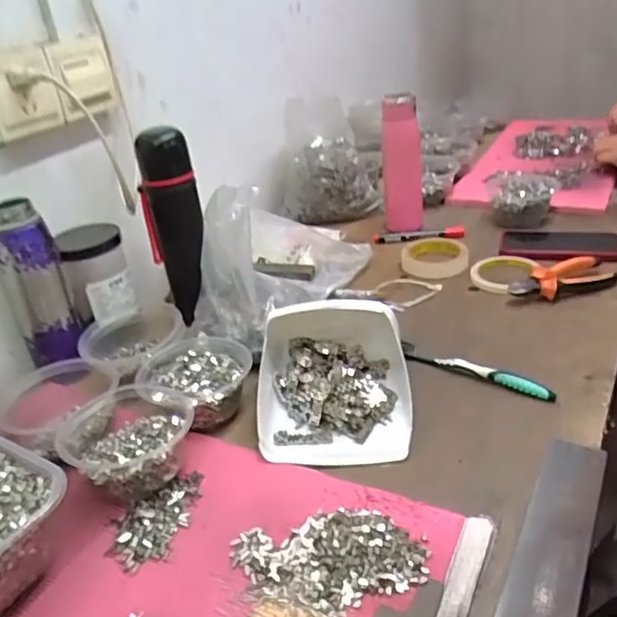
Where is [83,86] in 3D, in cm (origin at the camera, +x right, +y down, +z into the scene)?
(-27.4, -27.0, 72.9)

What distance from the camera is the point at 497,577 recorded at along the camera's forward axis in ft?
1.465

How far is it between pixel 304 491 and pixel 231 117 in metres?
0.853

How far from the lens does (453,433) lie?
1.892 ft

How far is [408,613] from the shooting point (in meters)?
0.415

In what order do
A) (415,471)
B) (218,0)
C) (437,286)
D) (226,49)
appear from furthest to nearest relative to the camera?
(226,49), (218,0), (437,286), (415,471)

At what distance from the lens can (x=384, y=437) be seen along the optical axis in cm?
57.8

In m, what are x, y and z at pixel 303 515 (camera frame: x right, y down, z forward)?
(-0.004, 0.174, 0.506)

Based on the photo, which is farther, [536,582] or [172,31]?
[172,31]

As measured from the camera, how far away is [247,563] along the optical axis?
0.464 meters

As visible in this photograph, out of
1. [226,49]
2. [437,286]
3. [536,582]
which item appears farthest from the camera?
[226,49]

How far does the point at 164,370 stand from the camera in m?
0.638

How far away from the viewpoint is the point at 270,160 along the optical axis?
1.258 m

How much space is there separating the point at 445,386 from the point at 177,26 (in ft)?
2.430

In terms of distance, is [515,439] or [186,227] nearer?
[515,439]

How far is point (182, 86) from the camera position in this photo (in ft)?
3.647

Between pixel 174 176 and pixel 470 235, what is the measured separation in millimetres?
500

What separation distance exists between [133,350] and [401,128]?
22.73 inches

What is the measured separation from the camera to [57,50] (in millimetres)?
700

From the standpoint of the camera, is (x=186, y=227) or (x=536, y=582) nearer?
(x=536, y=582)

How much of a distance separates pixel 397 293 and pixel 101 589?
51.8 centimetres

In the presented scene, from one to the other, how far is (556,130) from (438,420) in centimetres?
101.3

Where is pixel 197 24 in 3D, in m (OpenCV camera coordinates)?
(-0.182, -0.467, 0.988)
